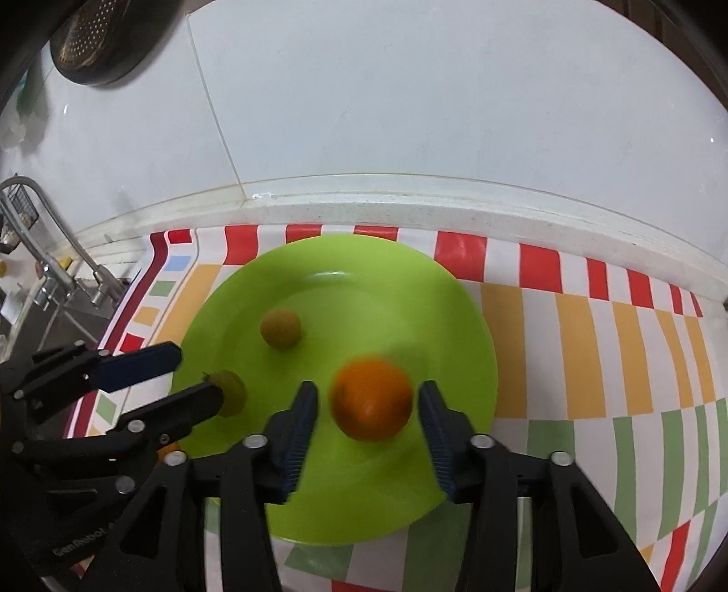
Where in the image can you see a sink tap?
(36, 247)

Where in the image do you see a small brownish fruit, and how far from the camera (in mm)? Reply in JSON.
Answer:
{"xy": [279, 328], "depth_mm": 175}

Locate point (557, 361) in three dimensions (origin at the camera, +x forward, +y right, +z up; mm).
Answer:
(167, 136, -35)

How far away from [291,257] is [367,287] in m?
0.069

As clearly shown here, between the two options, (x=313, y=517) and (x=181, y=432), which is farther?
(x=313, y=517)

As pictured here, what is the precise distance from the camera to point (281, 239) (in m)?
0.243

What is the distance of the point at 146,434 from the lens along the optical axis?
75 millimetres

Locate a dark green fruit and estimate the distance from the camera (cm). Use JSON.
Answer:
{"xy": [231, 387], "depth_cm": 15.0}

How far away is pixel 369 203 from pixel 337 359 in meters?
0.127

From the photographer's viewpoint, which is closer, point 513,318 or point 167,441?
point 167,441

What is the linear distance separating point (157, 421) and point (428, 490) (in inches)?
5.10

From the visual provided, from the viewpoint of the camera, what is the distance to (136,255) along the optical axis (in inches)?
11.83

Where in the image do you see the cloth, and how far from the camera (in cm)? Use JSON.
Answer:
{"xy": [592, 328], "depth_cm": 17.7}

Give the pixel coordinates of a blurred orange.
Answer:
(371, 400)

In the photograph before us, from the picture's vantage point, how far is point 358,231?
232mm

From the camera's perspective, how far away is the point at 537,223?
197 millimetres

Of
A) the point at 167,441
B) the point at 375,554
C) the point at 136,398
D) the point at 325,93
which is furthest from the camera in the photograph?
the point at 136,398

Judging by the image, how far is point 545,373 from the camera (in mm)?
164

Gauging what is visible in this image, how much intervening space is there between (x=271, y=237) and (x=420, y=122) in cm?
16.4

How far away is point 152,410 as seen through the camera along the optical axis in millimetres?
82

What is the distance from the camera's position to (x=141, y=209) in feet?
0.857

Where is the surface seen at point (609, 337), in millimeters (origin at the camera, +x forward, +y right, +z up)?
(170, 201, -20)

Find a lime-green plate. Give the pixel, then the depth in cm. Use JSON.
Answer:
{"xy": [455, 318], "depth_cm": 17.6}
